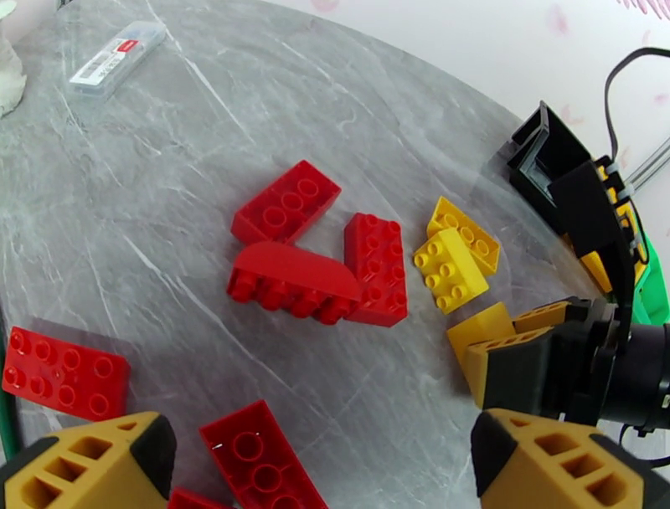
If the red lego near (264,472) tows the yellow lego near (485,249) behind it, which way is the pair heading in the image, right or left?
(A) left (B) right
(A) left
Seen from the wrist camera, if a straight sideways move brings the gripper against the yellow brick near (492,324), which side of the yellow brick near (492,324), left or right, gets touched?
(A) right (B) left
(B) left
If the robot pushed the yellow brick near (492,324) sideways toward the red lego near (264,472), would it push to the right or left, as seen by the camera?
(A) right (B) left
(B) left
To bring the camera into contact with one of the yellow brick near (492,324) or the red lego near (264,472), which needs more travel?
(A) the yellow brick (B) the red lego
(A) the yellow brick
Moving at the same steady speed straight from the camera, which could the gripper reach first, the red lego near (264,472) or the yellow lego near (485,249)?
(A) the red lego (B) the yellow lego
(A) the red lego
